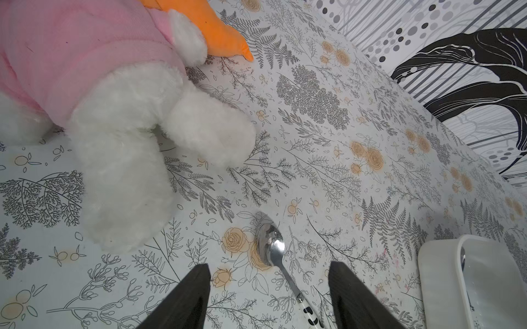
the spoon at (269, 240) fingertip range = 12.9 centimeters
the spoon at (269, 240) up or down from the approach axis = down
